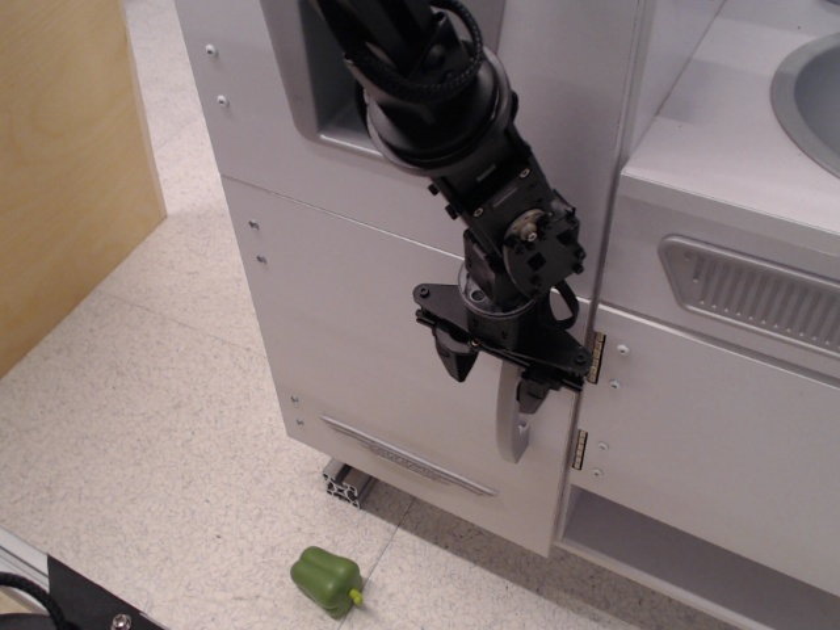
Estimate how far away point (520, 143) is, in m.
0.287
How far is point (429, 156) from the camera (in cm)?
26.1
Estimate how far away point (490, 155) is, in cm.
28.6
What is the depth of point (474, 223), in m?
0.303
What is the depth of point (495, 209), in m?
0.302
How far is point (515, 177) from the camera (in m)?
0.295
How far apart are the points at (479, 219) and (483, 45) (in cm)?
6.6
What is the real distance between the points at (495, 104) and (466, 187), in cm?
4.4
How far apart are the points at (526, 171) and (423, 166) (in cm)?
5.4
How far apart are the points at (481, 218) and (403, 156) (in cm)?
5.2
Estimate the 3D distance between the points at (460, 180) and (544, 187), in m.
0.042
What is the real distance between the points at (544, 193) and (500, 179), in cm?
2.7
